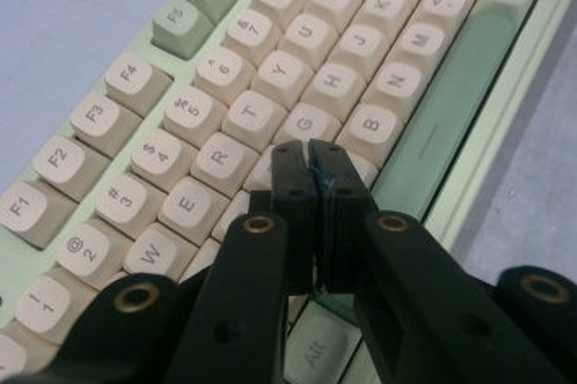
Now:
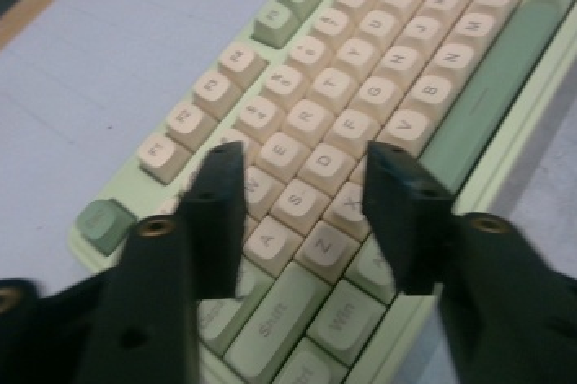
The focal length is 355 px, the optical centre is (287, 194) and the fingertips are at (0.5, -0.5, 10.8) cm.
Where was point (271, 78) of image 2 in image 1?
[175, 105]
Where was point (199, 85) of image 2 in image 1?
[79, 113]
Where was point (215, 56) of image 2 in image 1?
[107, 66]
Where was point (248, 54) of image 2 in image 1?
[143, 70]
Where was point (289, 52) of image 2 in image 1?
[197, 69]
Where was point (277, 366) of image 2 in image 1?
out of view
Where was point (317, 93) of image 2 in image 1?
[233, 125]
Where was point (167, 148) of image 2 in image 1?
[35, 204]
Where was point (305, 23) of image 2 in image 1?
[218, 28]
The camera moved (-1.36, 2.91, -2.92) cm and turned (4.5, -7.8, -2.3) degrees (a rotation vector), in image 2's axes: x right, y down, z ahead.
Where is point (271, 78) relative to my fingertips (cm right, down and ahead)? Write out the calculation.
In image 1: (175, 105)
Lens distortion: small
With the camera's turn undone = (175, 105) rotated by (-4.5, 7.8, 2.3) degrees = (231, 133)
Shift in y = 133 - 78 = 55 px
Pixels from centre = 133 - 194 = -61 px
Depth = (focal length · move down - pixels from centre · move ahead) / shift = (355 · 2.91 - (-61) · (-2.92)) / 55 = (1033.05 - 178.12) / 55 = 854.93 / 55 = 15.5 cm
Right of the camera = (x - centre x) · depth / focal length = (271 - 287) · 15.5 / 355 = -0.7 cm
Down from the camera = (y - centre y) · depth / focal length = (78 - 194) · 15.5 / 355 = -5.1 cm
Offset = (right, down, depth) - fingertips = (-0.7, -5.1, 15.5) - (0.5, -0.5, 10.8) = (-1.2, -4.6, 4.7) cm
Between the fingers? no
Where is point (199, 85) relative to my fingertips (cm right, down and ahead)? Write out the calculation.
In image 1: (79, 113)
Lens distortion: small
With the camera's turn undone = (79, 113) rotated by (-4.5, 7.8, 2.3) degrees = (144, 139)
Shift in x = 144 - 199 = -55 px
Pixels from centre = 144 - 287 = -143 px
Depth = (focal length · move right - pixels from centre · move ahead) / shift = (355 · (-1.36) - (-143) · (-2.92)) / (-55) = (-482.8 - 417.56) / (-55) = -900.36 / (-55) = 16.4 cm
Right of the camera = (x - centre x) · depth / focal length = (199 - 287) · 16.4 / 355 = -4.1 cm
Down from the camera = (y - centre y) · depth / focal length = (85 - 194) · 16.4 / 355 = -5.0 cm
Offset = (right, down, depth) - fingertips = (-4.1, -5.0, 16.4) - (0.5, -0.5, 10.8) = (-4.6, -4.5, 5.6) cm
Between the fingers? no
